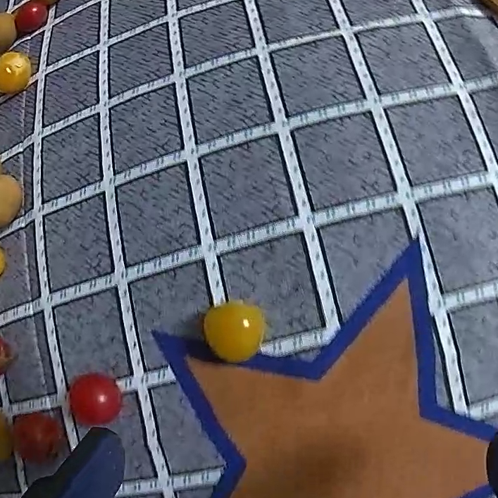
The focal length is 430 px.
> how wide the yellow fruit at x=234, y=325 is? Reply in plain English.
About 2.4 cm.
> Give me the direct distance from the red tomato at x=93, y=394 to the yellow fruit at x=234, y=325. Reply in plain English.
Straight line: 7.0 cm.
